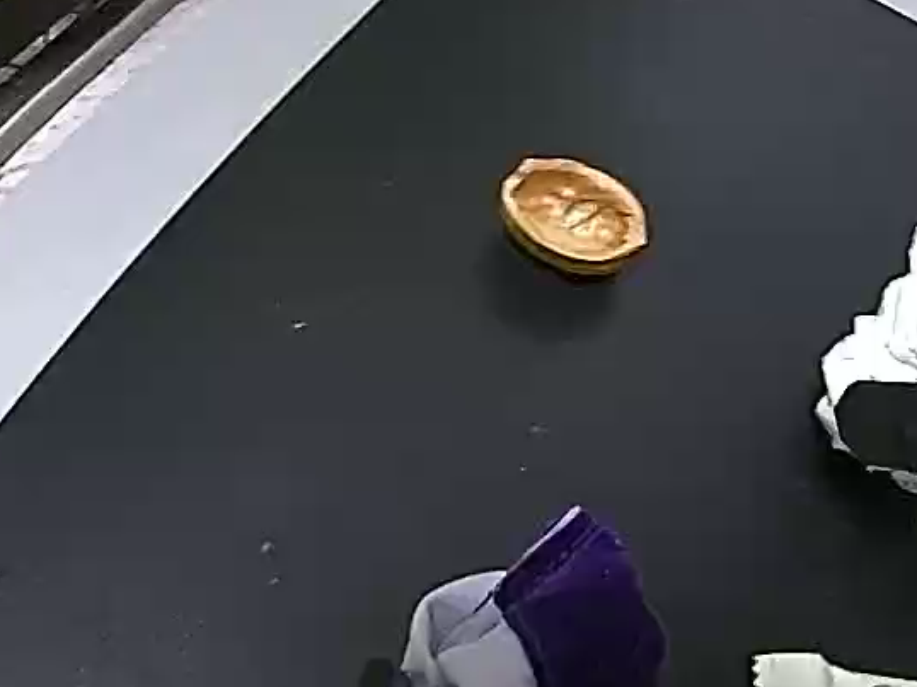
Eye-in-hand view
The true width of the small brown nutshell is 1.5 inches.
